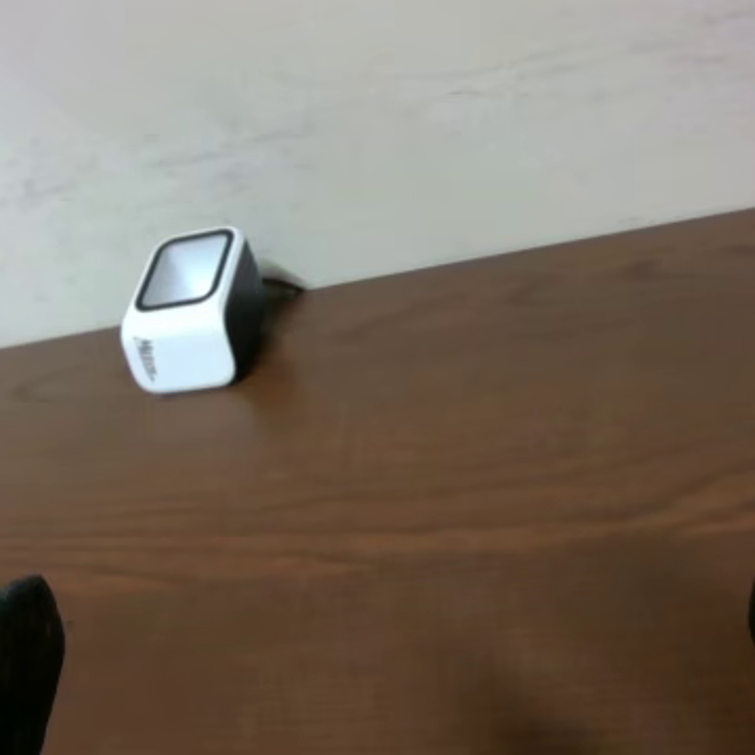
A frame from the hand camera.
**Question:** Depth of the white barcode scanner at (191,332) from the viewer?
A. 19.5 inches
B. 9.0 inches
C. 6.1 inches
D. 13.2 inches
**Answer:** A.

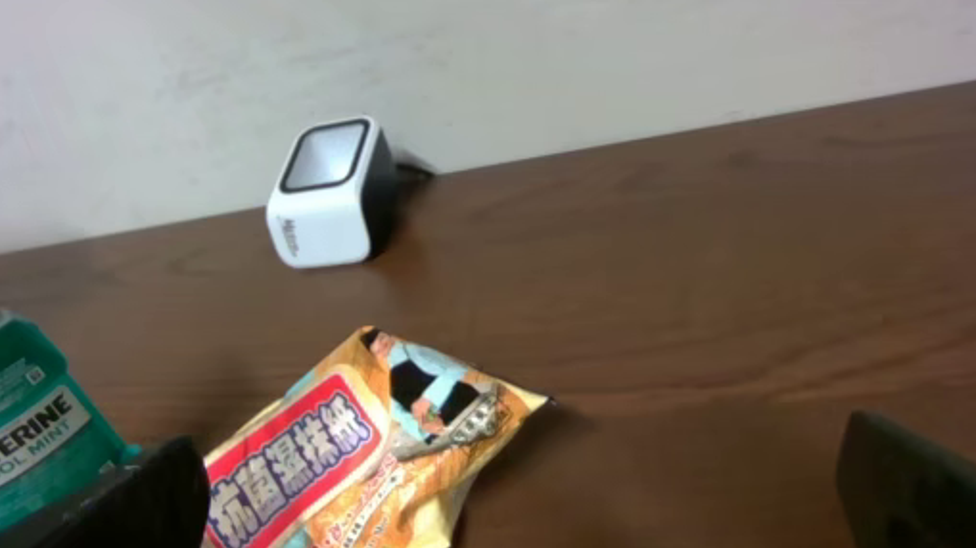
**Question:** Depth of the teal mouthwash bottle at (8,439) from the viewer?
A. 5.5 inches
B. 10.5 inches
**Answer:** B.

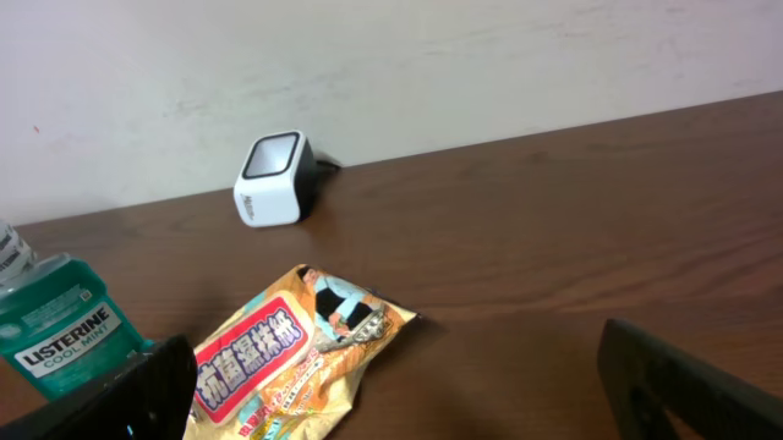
**Question:** Depth of the white barcode scanner at (278,175) from the viewer?
A. 9.6 inches
B. 19.8 inches
**Answer:** B.

